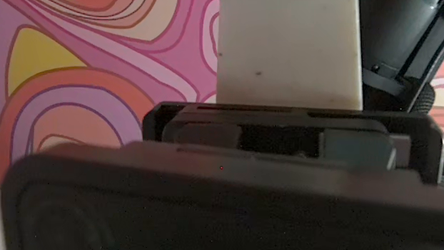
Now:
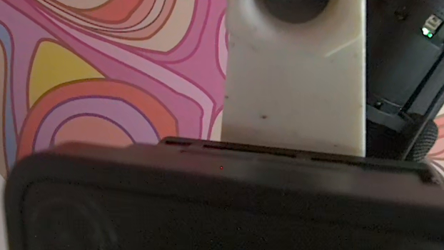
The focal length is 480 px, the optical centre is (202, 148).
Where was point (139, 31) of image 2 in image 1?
[122, 19]
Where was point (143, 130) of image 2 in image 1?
[126, 120]
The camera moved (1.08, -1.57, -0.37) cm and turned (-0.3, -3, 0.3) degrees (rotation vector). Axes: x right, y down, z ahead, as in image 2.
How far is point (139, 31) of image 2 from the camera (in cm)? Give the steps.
Same point in image 1: (122, 19)
Lens distortion: small, but non-square pixels can throw off triangulation
Depth: about 64.8 cm
